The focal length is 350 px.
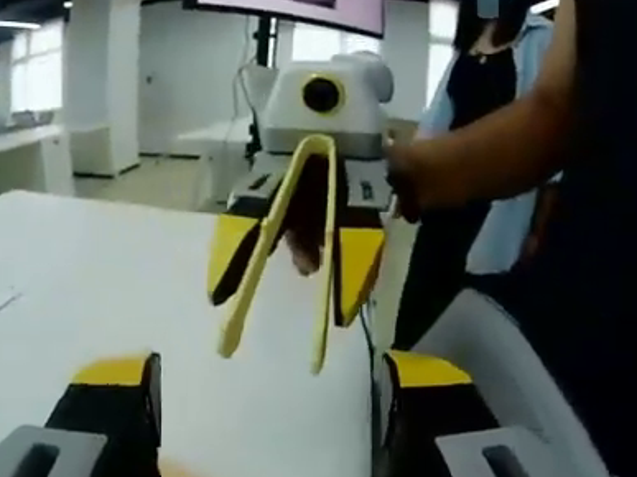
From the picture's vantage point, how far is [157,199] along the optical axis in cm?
309.4

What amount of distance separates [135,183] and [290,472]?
394.2 centimetres

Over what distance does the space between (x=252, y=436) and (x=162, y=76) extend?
198.90 inches

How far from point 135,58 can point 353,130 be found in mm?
4794

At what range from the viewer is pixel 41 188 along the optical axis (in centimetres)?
231.1

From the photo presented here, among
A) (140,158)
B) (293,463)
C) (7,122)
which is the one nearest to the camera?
(293,463)

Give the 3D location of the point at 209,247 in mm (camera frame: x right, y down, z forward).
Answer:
(-235, 21, 731)

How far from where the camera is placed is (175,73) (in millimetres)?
4161

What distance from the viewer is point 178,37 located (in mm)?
3986

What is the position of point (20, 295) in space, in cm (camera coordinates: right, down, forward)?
(-50.2, 11.3, 42.9)

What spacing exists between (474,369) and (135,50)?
492.4 cm

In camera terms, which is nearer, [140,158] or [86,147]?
[86,147]

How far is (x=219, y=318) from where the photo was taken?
0.496 metres

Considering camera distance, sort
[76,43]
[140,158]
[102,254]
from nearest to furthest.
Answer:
[102,254]
[76,43]
[140,158]

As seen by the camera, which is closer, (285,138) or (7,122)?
(285,138)

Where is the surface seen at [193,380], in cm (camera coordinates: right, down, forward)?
(-14.3, 17.5, 37.5)

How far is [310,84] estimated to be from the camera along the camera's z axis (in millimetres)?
204

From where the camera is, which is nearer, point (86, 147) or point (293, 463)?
point (293, 463)

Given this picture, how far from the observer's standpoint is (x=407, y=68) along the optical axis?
13.171 feet

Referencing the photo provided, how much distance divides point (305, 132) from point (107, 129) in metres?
4.229

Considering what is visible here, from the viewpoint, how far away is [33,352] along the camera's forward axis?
1.096 feet

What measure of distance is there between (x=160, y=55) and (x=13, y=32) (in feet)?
9.621

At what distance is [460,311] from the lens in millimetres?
331
